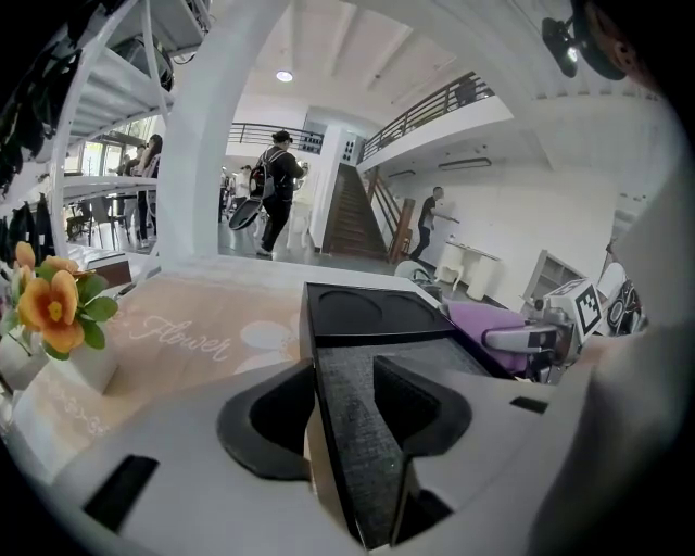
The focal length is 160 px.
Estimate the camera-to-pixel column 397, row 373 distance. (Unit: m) 0.082 m
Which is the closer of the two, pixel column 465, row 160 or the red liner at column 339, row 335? red liner not visible
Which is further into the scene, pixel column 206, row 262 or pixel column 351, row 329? pixel column 206, row 262
